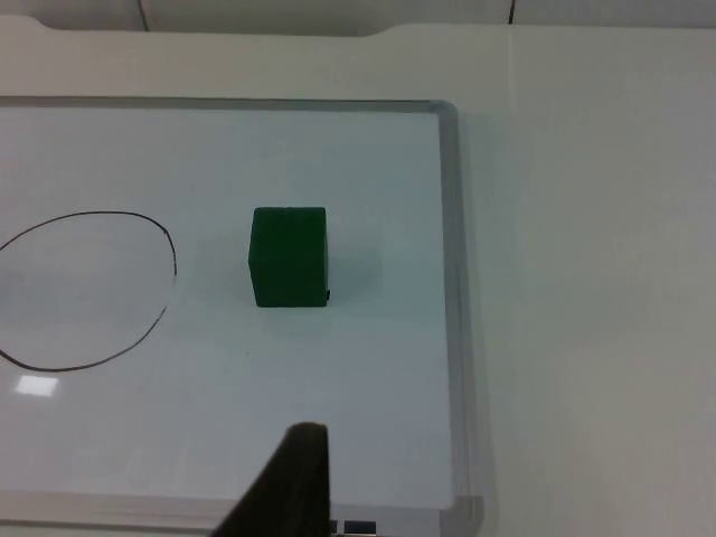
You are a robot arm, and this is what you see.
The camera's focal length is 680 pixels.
1. Determine the physical width of the green cube. In cm, please.
4.9 centimeters
2. Distance of the green cube from the lens? In cm, please.
43.1 centimeters
